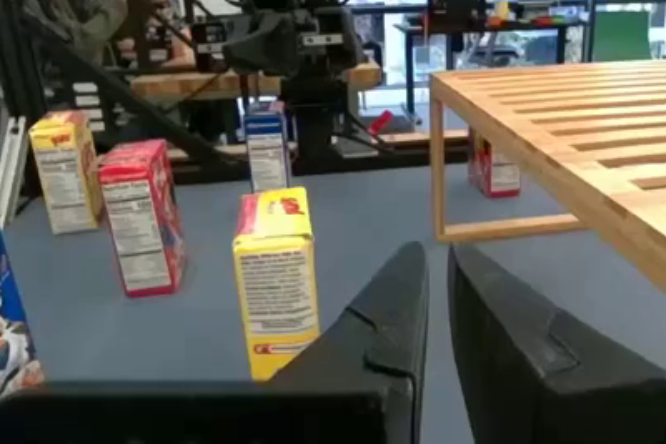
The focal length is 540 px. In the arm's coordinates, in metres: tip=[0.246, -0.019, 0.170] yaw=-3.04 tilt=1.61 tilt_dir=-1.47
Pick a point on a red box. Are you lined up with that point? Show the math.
Red box: pixel (134, 167)
Spot straight below the gripper: (445, 380)
Gap right in the picture ≈ -0.223 m
Gap up in the picture ≈ 0.316 m
Picture right, in the arm's axes = (cos(yaw), sin(yaw)) = (cos(-3.04), sin(-3.04)) = (-0.995, -0.101)
Picture up, in the arm's axes = (-sin(yaw), cos(yaw)) = (0.101, -0.995)
Move = gap right * picture right + gap up * picture up = -0.223 * (-0.995, -0.101) + 0.316 * (0.101, -0.995) = (0.254, -0.292) m
New position = tip + move = (0.246, -0.019) + (0.254, -0.292) = (0.500, -0.311) m
Length of the move = sqrt(0.254^2 + (-0.292)^2) = 0.387 m
Lined up (within 0.02 m)? 0.387 >= 0.02, so no
